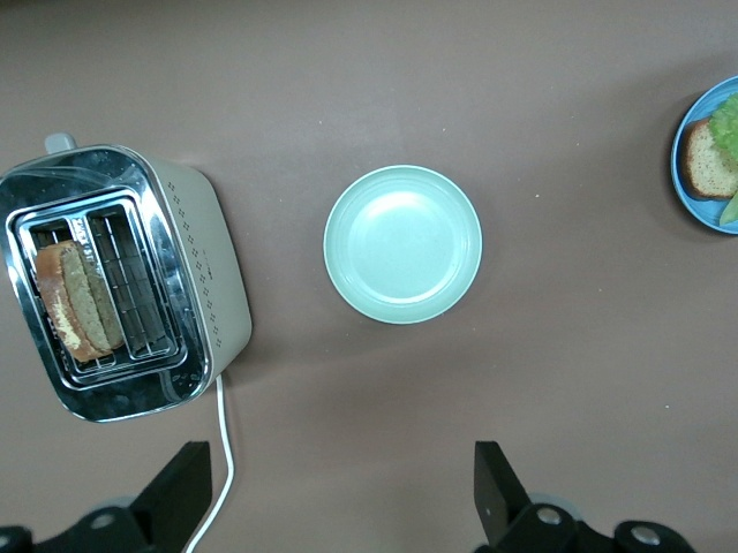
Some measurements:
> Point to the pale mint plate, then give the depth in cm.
403,244, 57.6 centimeters
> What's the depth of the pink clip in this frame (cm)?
no pink clip visible
